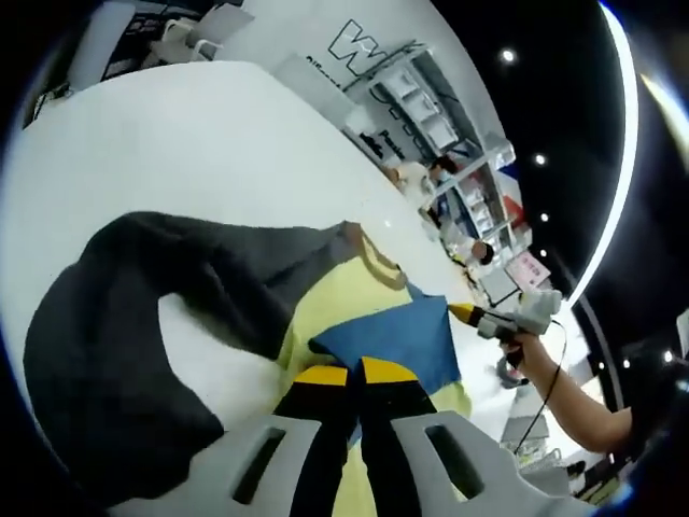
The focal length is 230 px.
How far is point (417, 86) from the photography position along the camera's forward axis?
1.602 meters

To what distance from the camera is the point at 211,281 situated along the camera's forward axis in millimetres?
98

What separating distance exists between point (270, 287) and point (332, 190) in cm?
26.3

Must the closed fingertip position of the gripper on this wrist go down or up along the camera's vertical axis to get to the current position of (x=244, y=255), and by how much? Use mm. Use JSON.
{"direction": "up", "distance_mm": 52}

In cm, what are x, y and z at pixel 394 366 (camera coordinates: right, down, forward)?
(2.1, 5.1, 9.9)

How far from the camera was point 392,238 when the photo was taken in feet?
1.594

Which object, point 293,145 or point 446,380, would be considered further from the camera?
point 293,145

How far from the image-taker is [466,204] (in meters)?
2.665

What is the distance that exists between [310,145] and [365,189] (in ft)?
0.628

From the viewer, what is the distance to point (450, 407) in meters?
0.251

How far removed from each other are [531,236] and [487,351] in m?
4.985

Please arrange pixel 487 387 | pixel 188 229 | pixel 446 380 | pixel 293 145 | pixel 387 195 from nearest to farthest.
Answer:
pixel 188 229 < pixel 446 380 < pixel 293 145 < pixel 487 387 < pixel 387 195

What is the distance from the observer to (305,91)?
2.575 ft

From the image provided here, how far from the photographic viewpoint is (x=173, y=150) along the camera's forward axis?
0.135m

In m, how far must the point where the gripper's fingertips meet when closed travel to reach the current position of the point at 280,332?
0.040

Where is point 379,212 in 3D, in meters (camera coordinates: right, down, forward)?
(0.071, -0.109, 0.532)

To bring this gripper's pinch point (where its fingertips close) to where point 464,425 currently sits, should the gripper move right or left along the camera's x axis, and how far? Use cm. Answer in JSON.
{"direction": "right", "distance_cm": 3.8}

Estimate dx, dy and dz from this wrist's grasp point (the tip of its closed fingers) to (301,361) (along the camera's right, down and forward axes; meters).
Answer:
(-0.026, 0.011, 0.000)

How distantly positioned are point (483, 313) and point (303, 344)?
32.6 cm

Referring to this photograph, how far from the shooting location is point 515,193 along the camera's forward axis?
350.5 cm

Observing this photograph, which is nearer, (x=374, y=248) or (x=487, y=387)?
(x=374, y=248)

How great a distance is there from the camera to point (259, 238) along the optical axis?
0.509ft

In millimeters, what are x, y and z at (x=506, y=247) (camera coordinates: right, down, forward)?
(3277, -243, 3955)

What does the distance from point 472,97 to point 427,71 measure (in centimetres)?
90.2

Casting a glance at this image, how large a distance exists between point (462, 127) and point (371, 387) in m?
3.085

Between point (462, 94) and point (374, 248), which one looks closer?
point (374, 248)

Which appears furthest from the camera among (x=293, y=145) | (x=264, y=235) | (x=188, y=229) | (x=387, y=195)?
(x=387, y=195)
